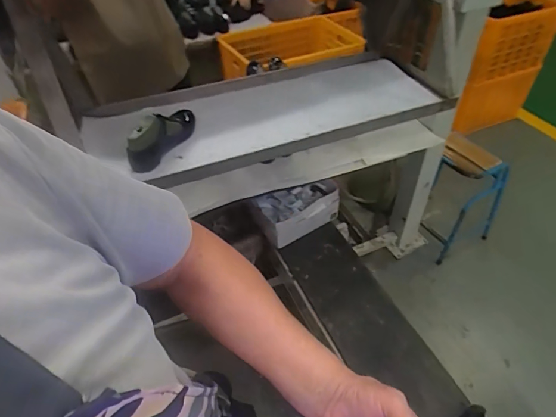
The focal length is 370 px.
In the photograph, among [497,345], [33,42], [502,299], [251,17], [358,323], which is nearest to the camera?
[33,42]

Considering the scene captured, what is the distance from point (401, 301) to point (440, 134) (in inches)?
28.04

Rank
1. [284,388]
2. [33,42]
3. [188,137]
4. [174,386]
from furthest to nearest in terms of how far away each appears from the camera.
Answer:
[188,137]
[33,42]
[284,388]
[174,386]

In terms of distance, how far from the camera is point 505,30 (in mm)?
2116

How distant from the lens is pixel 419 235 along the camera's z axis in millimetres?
1885

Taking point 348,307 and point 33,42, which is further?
point 348,307

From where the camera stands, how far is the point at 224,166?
71.2 centimetres

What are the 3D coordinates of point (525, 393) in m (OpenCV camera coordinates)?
(0.935, 0.699, 1.358)

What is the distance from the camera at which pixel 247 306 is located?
16.09 inches

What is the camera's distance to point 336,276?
135.3cm

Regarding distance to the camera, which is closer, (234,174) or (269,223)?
(234,174)

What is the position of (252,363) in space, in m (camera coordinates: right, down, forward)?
(-0.026, 0.168, 0.408)

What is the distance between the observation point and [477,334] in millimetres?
1524

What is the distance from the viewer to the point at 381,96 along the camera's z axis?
35.20 inches

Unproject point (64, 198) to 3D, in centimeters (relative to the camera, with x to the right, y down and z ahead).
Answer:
(-12.5, -0.6, 22.7)

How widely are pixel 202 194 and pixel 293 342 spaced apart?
72.1cm

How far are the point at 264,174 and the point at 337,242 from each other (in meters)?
0.51

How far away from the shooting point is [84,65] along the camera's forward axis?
1519 millimetres

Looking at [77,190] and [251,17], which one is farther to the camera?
[251,17]

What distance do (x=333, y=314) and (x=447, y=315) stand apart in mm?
628

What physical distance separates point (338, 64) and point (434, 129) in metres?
0.48

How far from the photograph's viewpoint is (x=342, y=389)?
0.38 metres

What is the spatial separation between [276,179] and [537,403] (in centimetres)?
130.2
